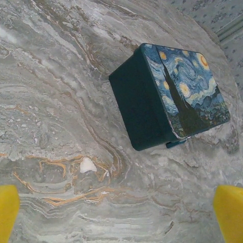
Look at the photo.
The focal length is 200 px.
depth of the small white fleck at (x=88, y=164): 23.0 cm
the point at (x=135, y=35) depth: 38.6 cm
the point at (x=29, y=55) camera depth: 22.9 cm
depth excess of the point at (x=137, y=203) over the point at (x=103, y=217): 3.4 cm
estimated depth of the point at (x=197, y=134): 40.0 cm
